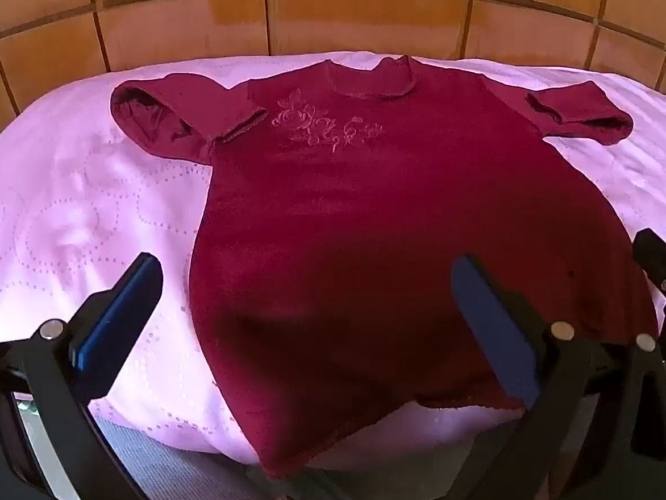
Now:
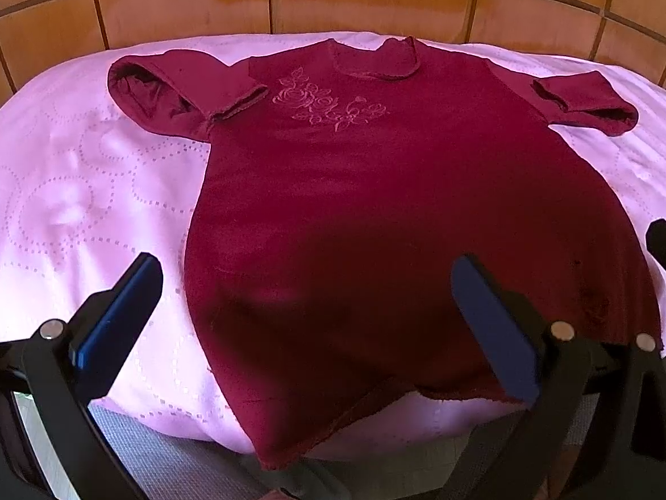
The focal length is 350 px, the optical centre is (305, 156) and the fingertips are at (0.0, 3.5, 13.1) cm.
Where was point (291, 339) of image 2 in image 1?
[293, 353]
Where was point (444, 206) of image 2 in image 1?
[440, 223]
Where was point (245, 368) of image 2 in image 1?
[249, 381]
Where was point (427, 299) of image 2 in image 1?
[425, 311]
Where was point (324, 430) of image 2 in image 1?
[327, 439]
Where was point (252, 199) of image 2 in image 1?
[253, 220]
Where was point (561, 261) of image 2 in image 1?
[555, 272]
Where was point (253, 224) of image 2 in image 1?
[255, 244]
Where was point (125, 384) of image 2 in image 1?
[133, 398]
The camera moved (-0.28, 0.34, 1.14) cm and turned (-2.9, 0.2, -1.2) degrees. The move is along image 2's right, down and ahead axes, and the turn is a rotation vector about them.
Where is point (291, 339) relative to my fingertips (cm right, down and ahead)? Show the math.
In image 1: (293, 353)
Lens distortion: too large to triangulate
Depth ≈ 22.0 cm
Right of the camera ≈ -1.0 cm
Down from the camera ≈ 12.7 cm
From the fingertips = (right, down, depth) - fingertips = (-1.0, 12.7, 22.0) - (0.0, 3.5, 13.1) = (-1.0, 9.2, 8.9) cm
Between the fingers? no
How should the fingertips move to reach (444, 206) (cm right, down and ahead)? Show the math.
In image 1: (440, 223)
Lens distortion: small
Corrected for the turn = (440, 223) rotated by (2.9, -0.2, 1.2) degrees = (436, 207)
Shift in x = 436 - 444 = -8 px, too small to triangulate
Depth ≈ 30.7 cm
Right of the camera ≈ 13.0 cm
Down from the camera ≈ 4.7 cm
From the fingertips = (right, down, depth) - fingertips = (13.0, 4.7, 30.7) - (0.0, 3.5, 13.1) = (13.0, 1.2, 17.6) cm
Between the fingers? no
